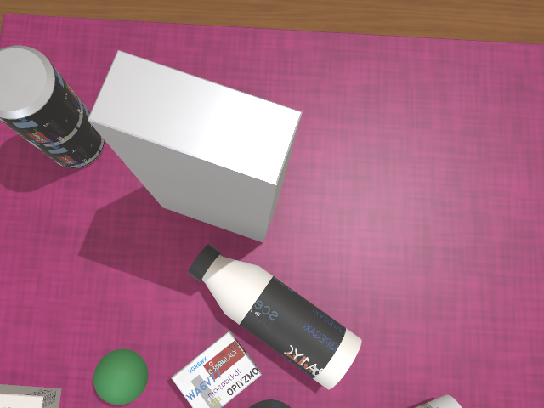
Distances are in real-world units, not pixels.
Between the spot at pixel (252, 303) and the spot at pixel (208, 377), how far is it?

7.2 cm

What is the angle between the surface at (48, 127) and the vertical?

0 degrees

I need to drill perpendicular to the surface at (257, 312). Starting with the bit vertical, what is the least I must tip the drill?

18 degrees

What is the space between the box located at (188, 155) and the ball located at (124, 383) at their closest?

12.1 cm

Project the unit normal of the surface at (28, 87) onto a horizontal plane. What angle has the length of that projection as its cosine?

90 degrees

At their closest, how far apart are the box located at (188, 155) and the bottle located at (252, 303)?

1.9 cm

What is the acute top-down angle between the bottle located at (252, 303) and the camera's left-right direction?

35 degrees

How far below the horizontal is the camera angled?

78 degrees

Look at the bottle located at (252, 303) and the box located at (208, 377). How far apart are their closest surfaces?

0.9 cm

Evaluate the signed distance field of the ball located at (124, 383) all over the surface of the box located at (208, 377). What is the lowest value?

1.9 cm

